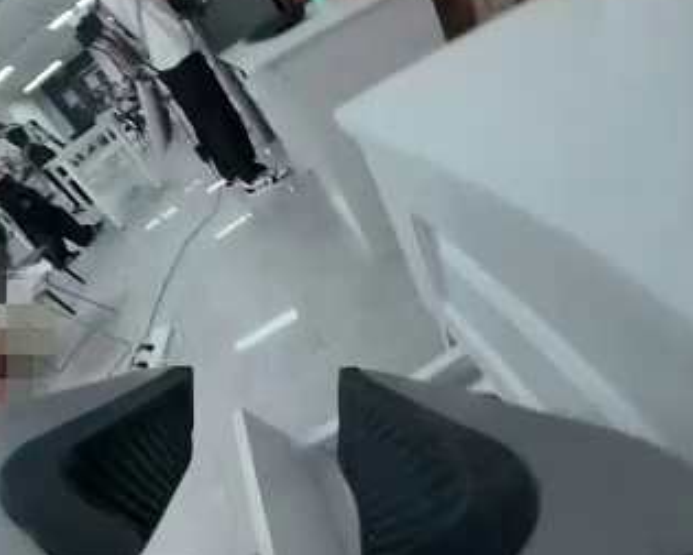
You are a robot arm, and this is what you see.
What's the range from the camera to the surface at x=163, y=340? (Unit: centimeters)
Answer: 128.5
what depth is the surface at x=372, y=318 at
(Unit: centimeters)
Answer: 109.8
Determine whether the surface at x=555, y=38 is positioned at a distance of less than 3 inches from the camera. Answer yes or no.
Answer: No.
